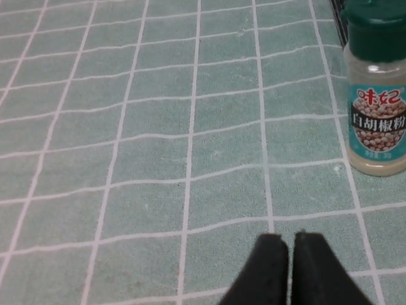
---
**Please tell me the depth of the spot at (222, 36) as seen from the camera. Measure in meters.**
0.433

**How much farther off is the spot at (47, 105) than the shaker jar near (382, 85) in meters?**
0.148

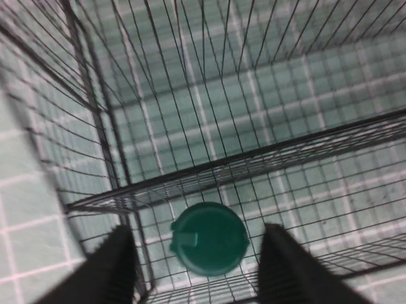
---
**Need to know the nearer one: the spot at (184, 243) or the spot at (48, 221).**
spot at (184, 243)

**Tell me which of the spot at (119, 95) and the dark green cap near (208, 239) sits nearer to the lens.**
dark green cap near (208, 239)

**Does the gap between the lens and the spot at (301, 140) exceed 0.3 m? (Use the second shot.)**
no

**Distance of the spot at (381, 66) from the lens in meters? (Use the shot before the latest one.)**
0.251

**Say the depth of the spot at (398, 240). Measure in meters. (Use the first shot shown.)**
0.268

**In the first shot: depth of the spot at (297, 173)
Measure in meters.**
0.313

